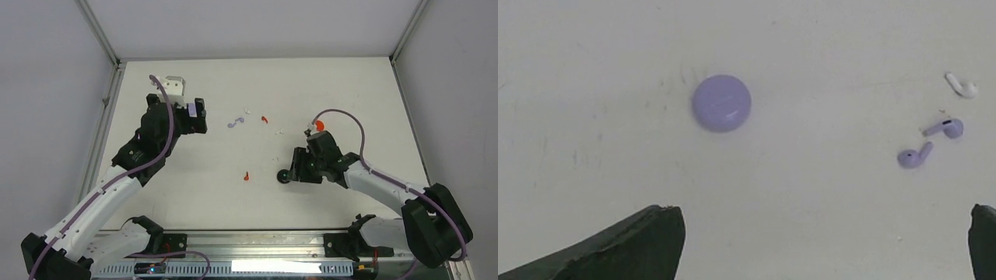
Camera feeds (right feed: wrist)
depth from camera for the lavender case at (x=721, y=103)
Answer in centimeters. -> 41
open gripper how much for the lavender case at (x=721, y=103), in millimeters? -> 48
